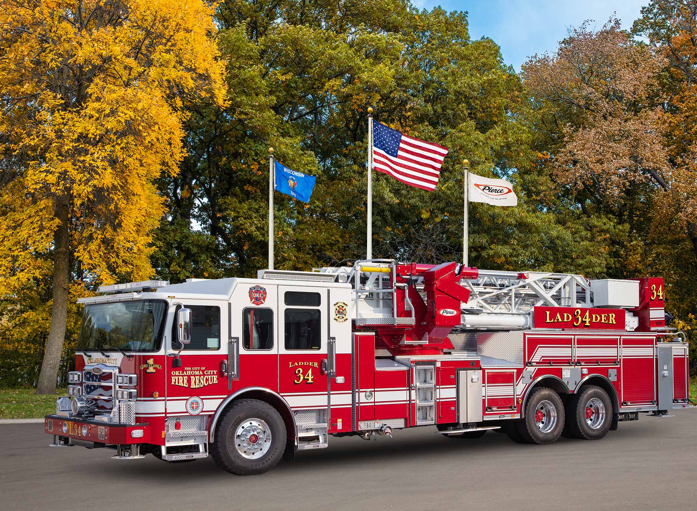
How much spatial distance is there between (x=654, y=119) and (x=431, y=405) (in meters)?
27.6

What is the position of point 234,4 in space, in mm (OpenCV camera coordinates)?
(-4799, -10564, 32896)

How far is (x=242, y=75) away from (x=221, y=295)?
1896cm

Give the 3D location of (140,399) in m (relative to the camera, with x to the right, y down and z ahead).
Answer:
(-2.66, 1.84, 9.99)

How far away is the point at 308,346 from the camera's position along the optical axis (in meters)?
11.4

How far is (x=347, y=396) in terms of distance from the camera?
38.1 feet

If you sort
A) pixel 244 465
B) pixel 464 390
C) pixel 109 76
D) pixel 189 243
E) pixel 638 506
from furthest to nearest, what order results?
pixel 189 243, pixel 109 76, pixel 464 390, pixel 244 465, pixel 638 506

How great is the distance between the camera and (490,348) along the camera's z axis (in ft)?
45.2

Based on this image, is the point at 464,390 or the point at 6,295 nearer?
the point at 464,390

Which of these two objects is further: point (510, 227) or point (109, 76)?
point (510, 227)

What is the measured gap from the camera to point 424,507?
8.64 m

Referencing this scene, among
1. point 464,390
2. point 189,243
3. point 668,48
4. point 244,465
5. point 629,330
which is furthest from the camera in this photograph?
point 668,48

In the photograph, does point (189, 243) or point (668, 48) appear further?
point (668, 48)

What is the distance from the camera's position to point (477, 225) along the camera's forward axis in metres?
30.1

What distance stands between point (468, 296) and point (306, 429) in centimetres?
369

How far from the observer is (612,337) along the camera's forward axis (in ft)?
49.6

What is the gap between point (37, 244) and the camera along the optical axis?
74.9ft

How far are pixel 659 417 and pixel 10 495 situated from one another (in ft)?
50.4

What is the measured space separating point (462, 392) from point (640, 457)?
3.01 m

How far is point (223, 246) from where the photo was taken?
31.4 meters

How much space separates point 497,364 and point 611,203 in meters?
26.0

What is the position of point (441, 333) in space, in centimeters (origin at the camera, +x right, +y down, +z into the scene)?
(153, 128, 1278)

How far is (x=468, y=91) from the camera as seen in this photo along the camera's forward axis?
31.7m
